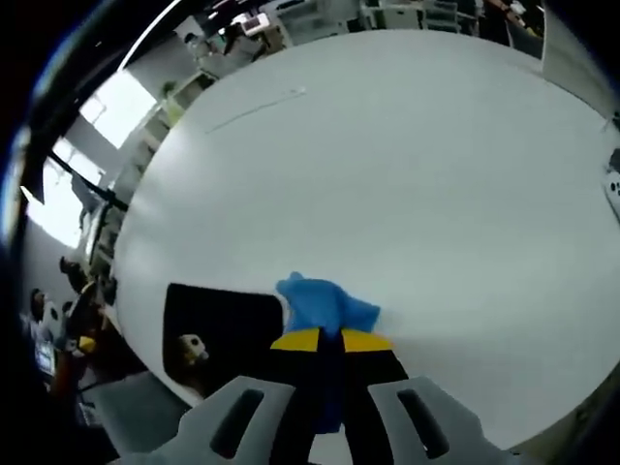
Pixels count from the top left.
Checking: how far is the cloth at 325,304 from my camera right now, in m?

0.113

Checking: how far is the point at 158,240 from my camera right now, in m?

0.322

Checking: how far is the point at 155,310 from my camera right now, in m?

0.255

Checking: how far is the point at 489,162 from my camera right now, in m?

0.173

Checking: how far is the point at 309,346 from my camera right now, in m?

0.084

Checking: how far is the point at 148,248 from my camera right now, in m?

0.331

